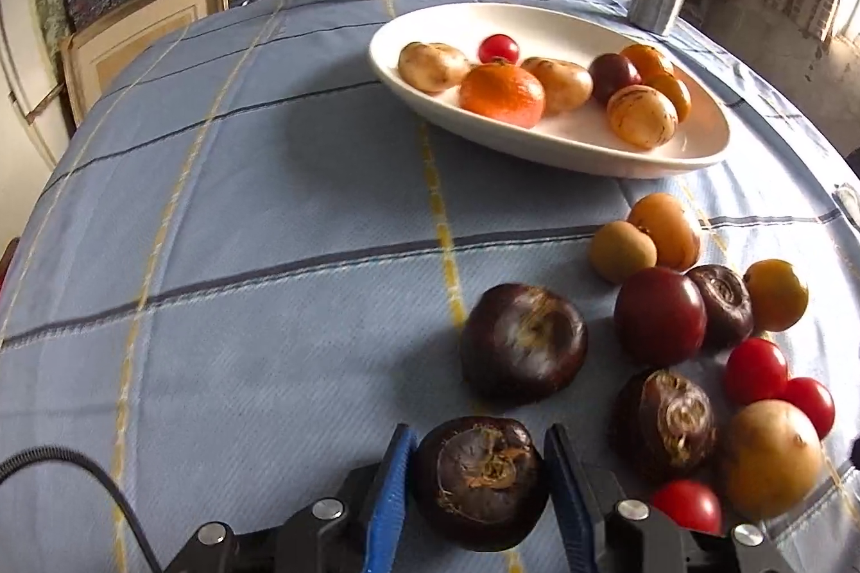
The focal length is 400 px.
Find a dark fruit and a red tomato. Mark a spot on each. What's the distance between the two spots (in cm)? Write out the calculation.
Dark fruit: pixel (479, 487), depth ≈ 10.0 cm
Red tomato: pixel (757, 368), depth ≈ 13.2 cm
Difference across the image ≈ 11.7 cm
Depth difference = 13.2 - 10.0 = 3.2 cm
Distance = sqrt(difference across the image^2 + depth difference^2) = sqrt(11.7^2 + 3.2^2) = 12.1 cm
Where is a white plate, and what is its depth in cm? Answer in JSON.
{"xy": [589, 151], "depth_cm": 15.6}
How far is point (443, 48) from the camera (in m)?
0.190
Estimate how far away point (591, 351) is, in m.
0.154
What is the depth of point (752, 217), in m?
0.214
